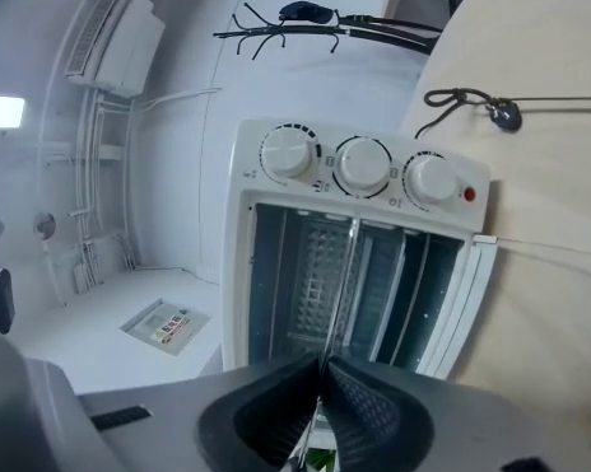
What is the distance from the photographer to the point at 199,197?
1.741 meters

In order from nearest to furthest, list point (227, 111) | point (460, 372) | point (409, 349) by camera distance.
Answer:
1. point (460, 372)
2. point (409, 349)
3. point (227, 111)

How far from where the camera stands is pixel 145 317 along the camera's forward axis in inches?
50.46

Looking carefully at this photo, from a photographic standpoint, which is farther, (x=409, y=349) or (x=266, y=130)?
(x=409, y=349)

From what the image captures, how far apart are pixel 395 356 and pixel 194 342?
4.227 ft

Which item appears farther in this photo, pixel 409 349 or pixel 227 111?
pixel 227 111

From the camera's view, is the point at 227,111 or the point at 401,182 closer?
the point at 401,182

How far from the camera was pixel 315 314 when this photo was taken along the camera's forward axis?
1.410 feet

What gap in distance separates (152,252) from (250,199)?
2.395 m

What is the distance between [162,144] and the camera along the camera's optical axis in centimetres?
168.3

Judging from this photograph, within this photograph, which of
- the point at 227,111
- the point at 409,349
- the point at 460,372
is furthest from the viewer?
the point at 227,111

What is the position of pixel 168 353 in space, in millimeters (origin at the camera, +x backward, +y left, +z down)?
(-969, 811, 698)

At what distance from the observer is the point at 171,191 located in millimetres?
1773

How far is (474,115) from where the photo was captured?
18.1cm

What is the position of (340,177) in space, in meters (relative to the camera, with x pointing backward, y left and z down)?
(-0.159, -0.038, -0.051)

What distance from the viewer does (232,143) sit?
5.178 ft

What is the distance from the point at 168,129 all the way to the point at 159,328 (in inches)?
70.45

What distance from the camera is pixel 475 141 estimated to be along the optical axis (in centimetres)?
18.1

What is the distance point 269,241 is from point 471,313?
0.227 metres

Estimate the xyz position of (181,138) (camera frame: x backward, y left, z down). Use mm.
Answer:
(-1642, 1090, -940)

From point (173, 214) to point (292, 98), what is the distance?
1.529 metres

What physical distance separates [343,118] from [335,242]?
1367mm

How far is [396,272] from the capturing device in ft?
0.618
